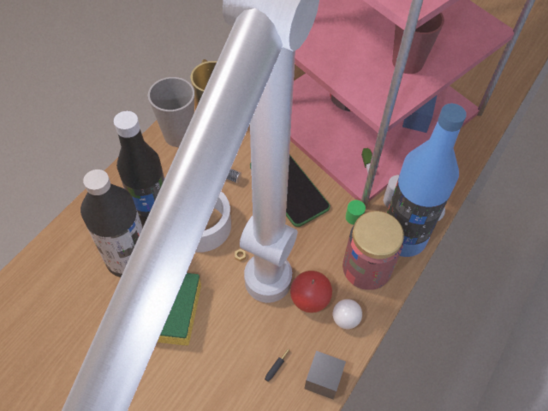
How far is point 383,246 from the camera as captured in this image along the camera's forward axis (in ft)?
2.691

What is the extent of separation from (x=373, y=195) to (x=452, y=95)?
27.9 centimetres

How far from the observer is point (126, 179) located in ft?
2.787

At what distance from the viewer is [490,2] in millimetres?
1272

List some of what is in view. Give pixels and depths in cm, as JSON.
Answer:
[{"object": "cup", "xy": [172, 99], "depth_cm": 102.7}, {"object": "jar", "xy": [372, 250], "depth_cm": 81.6}, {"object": "ball", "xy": [347, 313], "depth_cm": 84.7}, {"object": "block", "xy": [324, 375], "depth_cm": 79.9}]

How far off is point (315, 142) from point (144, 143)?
333mm

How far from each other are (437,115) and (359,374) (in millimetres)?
503

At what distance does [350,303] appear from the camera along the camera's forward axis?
855 mm

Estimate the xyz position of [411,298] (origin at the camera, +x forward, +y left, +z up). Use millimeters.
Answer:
(1880, -434, -293)

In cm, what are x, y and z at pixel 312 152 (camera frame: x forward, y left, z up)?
(103.3, -6.6, 9.1)

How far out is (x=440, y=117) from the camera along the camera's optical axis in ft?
2.336

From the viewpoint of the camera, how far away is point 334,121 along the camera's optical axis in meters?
1.072

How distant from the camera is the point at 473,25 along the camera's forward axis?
942 millimetres

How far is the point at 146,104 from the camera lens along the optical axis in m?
2.286

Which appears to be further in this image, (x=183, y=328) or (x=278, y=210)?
(x=183, y=328)

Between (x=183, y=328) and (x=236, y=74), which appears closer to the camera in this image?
(x=236, y=74)

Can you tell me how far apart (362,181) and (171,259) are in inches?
24.53

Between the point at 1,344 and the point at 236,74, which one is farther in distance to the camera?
the point at 1,344
